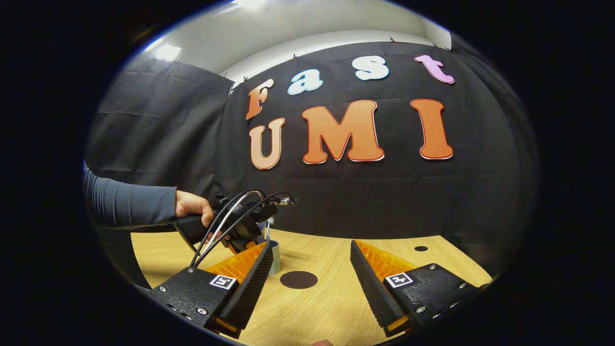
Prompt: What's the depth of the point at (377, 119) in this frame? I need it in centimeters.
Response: 56 cm

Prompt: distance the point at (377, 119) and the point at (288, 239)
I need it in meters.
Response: 0.74 m

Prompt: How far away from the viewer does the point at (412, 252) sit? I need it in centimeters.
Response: 41 cm

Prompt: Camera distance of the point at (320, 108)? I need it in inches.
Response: 27 in

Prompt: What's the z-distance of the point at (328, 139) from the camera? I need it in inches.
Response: 26 in

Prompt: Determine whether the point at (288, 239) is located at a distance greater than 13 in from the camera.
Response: Yes

